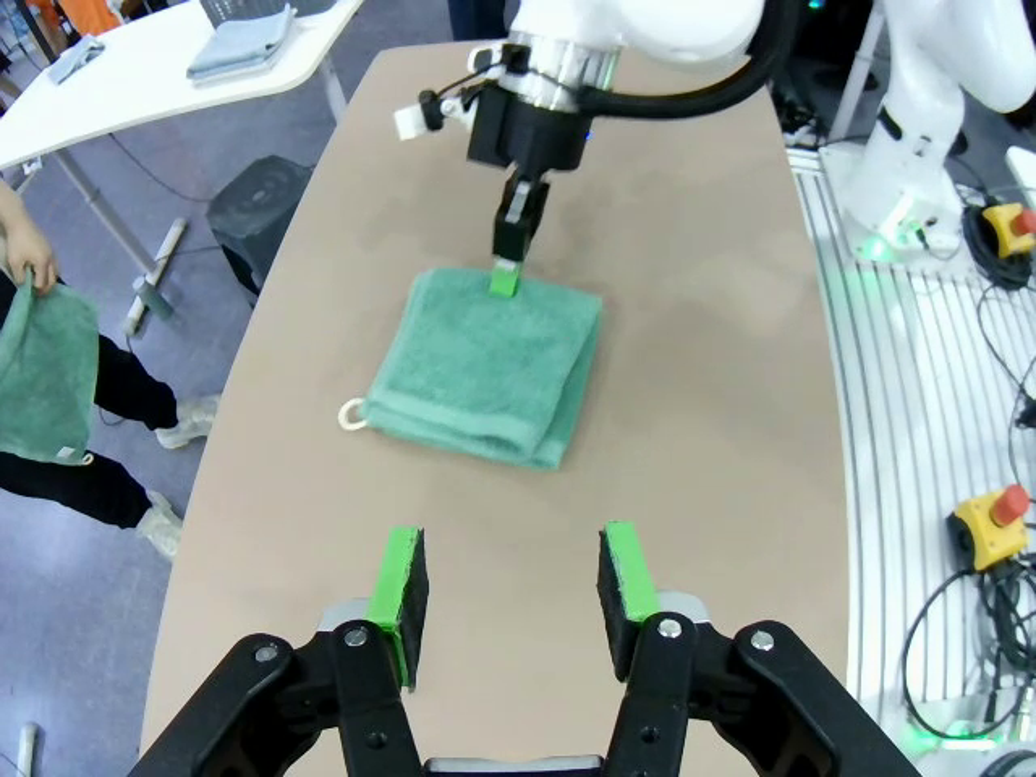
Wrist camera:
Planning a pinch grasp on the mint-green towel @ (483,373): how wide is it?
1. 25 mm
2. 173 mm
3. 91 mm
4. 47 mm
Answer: 2. 173 mm
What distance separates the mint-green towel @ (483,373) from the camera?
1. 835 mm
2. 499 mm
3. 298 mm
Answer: 2. 499 mm
